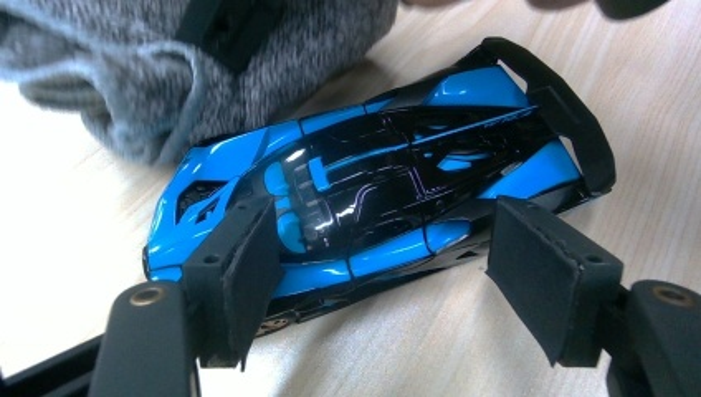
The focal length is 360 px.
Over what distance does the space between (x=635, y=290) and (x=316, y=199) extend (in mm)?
80

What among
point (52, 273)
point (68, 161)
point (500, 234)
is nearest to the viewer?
point (500, 234)

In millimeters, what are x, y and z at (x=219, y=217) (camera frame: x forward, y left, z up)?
(100, 37, -5)

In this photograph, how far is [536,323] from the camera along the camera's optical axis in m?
0.077

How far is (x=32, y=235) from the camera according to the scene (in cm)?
14.0

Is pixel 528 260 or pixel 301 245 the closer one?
pixel 528 260

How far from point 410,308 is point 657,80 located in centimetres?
16.0

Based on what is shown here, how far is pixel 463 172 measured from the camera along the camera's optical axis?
11.4 cm

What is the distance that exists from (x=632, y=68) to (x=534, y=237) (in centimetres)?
15.2

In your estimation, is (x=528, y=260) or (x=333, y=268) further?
(x=333, y=268)

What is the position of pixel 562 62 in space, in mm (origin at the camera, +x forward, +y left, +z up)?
(173, -103, 67)

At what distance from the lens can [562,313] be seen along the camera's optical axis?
6.9cm

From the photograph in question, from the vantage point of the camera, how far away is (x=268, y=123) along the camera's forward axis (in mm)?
137

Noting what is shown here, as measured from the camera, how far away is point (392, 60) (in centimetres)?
17.8

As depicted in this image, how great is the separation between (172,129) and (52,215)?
7.0cm

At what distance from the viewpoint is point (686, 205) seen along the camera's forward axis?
13.6 cm

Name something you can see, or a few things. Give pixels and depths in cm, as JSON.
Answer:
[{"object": "cloth", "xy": [124, 75], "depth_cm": 10.6}]

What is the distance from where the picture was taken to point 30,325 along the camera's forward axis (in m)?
0.125
